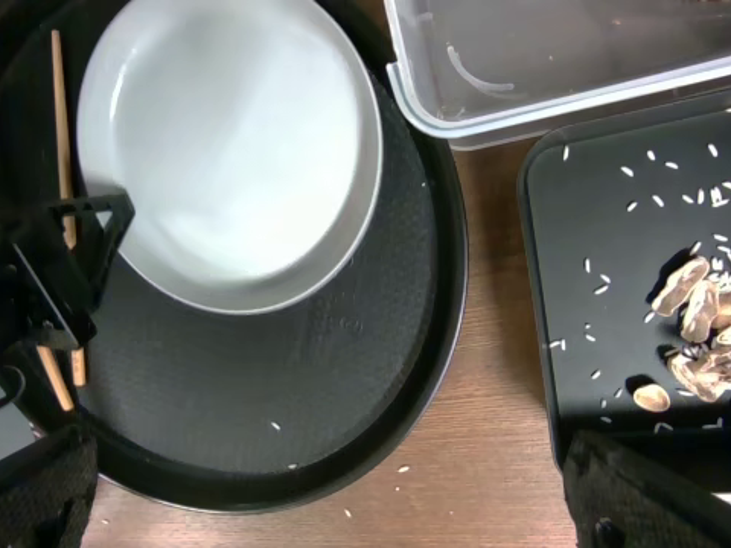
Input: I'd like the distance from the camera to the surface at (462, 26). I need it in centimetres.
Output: The camera is 25.3 cm from the surface at (462, 26).
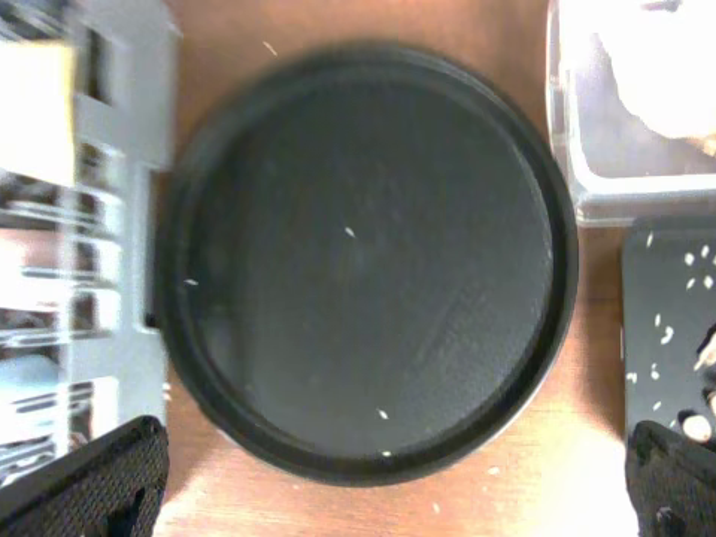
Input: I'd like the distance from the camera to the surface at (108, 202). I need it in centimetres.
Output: The camera is 41.7 cm from the surface at (108, 202).
